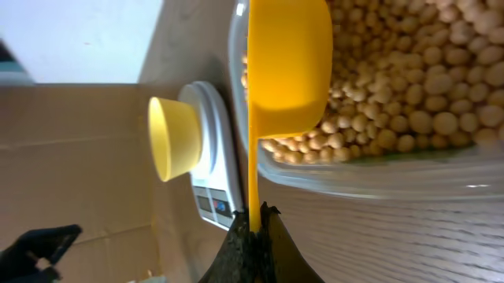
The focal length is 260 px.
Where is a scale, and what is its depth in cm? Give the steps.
Pixel: (214, 174)
Endpoints: (200, 82), (222, 228)
Size in the image = √((222 − 200)² + (228 − 82)²) = 148 px
Actual size ≈ 21.3 cm
Depth = focal length × actual size / size in the image = 260 × 21.3 / 148 = 37.4 cm
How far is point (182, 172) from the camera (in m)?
0.344
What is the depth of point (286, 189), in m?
0.256
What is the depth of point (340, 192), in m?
0.109
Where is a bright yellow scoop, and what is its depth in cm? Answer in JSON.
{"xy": [279, 120], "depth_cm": 9.7}
